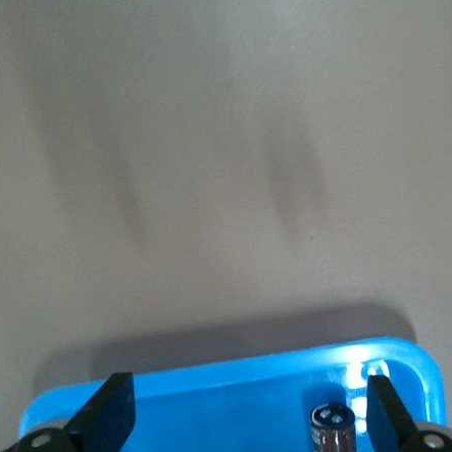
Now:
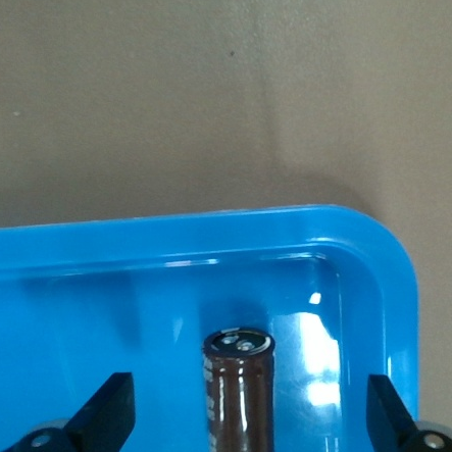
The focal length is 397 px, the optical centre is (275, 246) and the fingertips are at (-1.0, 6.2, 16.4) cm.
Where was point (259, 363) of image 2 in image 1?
[346, 432]
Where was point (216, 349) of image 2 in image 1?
[319, 424]
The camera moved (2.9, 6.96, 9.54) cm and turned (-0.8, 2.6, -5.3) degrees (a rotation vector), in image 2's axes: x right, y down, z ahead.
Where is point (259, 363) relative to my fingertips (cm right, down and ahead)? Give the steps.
Same point in image 1: (346, 432)
Lens distortion: small
Without the rotation = (346, 432) rotated by (0.8, -2.6, 5.3) degrees = (310, 429)
Parallax in y = 429 − 363 = 66 px
Pixels from centre = 429 − 246 = 183 px
Depth = (focal length × move down − pixels from centre × move ahead) / parallax = (397 × 6.96 − 183 × 9.54) / 66 = (2763.12 − 1745.82) / 66 = 1017.3 / 66 = 15.4 cm
Right of the camera = (x − centre x) × depth / focal length = (259 − 275) × 15.4 / 397 = -0.6 cm
Down from the camera = (y − centre y) × depth / focal length = (363 − 246) × 15.4 / 397 = 4.5 cm
From the fingertips = (right, down, depth) − fingertips = (-0.6, 4.5, 15.4) − (-1.0, 6.2, 16.4) = (0.4, -1.7, -1.0) cm
Between the fingers? maybe
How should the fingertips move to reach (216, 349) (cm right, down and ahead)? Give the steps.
Same point in image 1: (319, 424)
Lens distortion: small
Without the rotation = (319, 424) rotated by (0.8, -2.6, 5.3) degrees = (284, 419)
Parallax in y = 419 − 349 = 70 px
Pixels from centre = 419 − 246 = 173 px
Depth = (focal length × move down − pixels from centre × move ahead) / parallax = (397 × 6.96 − 173 × 9.54) / 70 = (2763.12 − 1650.42) / 70 = 1112.7 / 70 = 15.9 cm
Right of the camera = (x − centre x) × depth / focal length = (216 − 275) × 15.9 / 397 = -2.4 cm
Down from the camera = (y − centre y) × depth / focal length = (349 − 246) × 15.9 / 397 = 4.1 cm
From the fingertips = (right, down, depth) − fingertips = (-2.4, 4.1, 15.9) − (-1.0, 6.2, 16.4) = (-1.4, -2.1, -0.5) cm
Between the fingers? no
